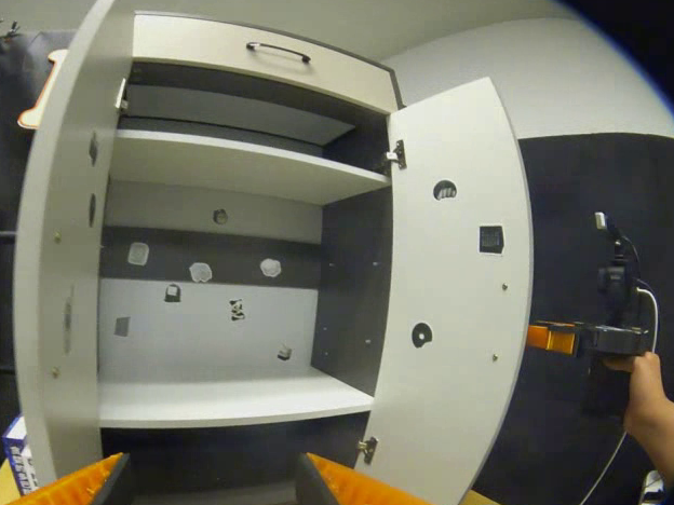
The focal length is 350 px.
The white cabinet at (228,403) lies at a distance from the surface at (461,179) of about 522 mm.
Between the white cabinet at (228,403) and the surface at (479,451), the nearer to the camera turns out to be the surface at (479,451).
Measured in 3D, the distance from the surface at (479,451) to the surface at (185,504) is 449 mm.
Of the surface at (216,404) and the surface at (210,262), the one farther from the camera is the surface at (210,262).
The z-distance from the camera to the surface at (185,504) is 362 mm.
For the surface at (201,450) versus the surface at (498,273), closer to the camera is the surface at (498,273).
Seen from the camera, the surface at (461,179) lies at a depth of 483 mm.
